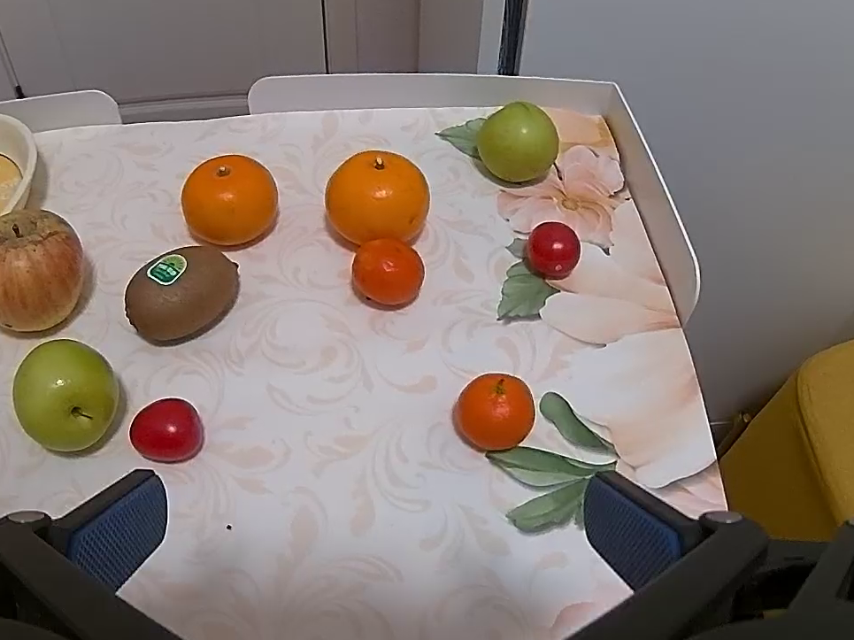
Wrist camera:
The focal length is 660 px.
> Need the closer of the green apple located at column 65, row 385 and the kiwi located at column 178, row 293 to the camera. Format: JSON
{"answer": "green apple"}
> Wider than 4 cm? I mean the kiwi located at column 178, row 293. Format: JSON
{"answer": true}
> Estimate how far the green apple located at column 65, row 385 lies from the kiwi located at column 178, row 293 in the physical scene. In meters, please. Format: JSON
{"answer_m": 0.078}
